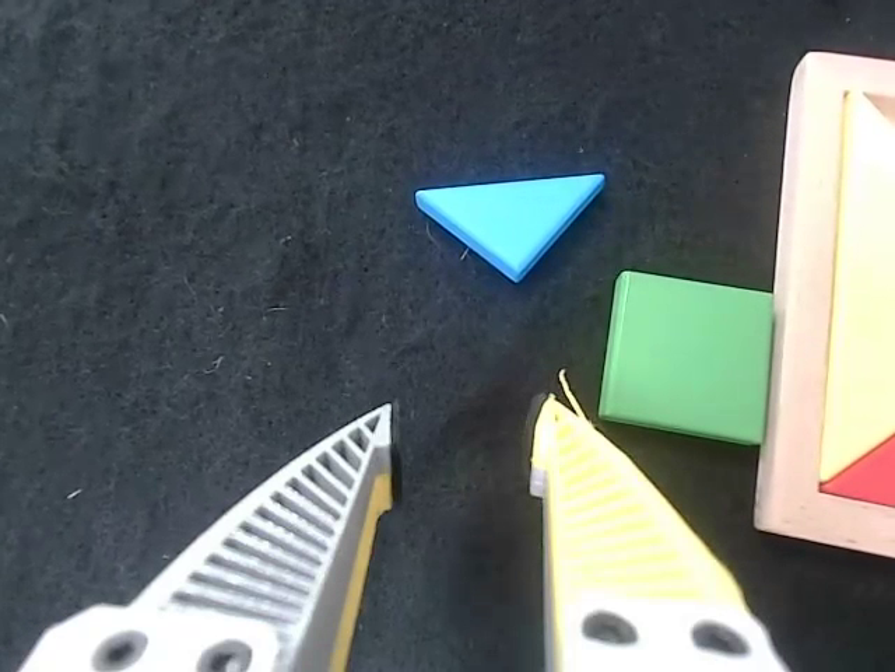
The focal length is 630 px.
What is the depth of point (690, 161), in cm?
16.5
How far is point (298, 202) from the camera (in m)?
0.173
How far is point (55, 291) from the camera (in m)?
0.174
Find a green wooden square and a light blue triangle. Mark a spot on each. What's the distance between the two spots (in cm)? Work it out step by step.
Green wooden square: at (685, 354), depth ≈ 14.5 cm
Light blue triangle: at (516, 216), depth ≈ 15.9 cm
Gap across the image ≈ 5.0 cm
Depth gap = 15.9 - 14.5 = 1.4 cm
Total distance = sqrt(gap across the image^2 + depth gap^2) = sqrt(5.0^2 + 1.4^2) = 5.2 cm
